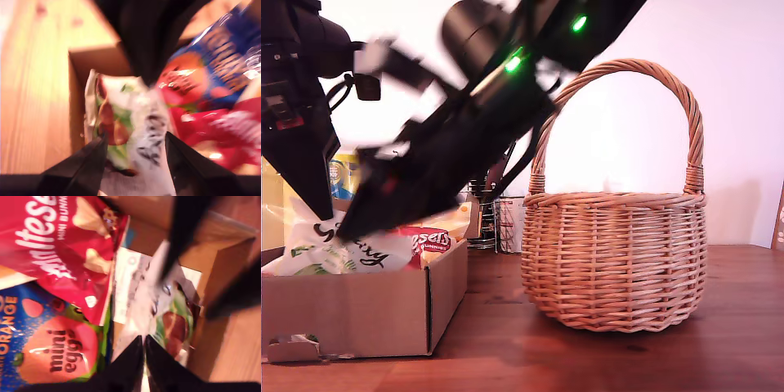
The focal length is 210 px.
please estimate depth for the spot at [13, 204]
a) 322 mm
b) 100 mm
c) 218 mm
d) 148 mm
d
Find the depth of the spot at [219, 380].
a) 840 mm
b) 455 mm
c) 1553 mm
d) 246 mm
d
From this vantage point, how far off is the spot at [201, 210]?
a) 96 mm
b) 196 mm
a
Which is closest to the camera between the spot at [58, 305] and the spot at [138, 222]?
a) the spot at [58, 305]
b) the spot at [138, 222]
a
What's the range from the camera to the spot at [87, 237]?
a) 110 mm
b) 38 mm
c) 185 mm
d) 65 mm
c
What's the straight distance from the spot at [58, 305] over to the spot at [138, 222]?
a) 61 mm
b) 239 mm
c) 473 mm
d) 121 mm
d
